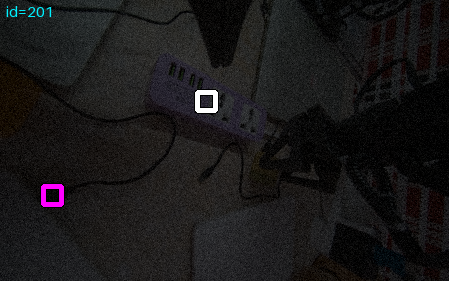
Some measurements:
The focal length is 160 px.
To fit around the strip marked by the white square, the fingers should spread 3.0 inches.
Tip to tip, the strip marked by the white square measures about 5.8 inches.
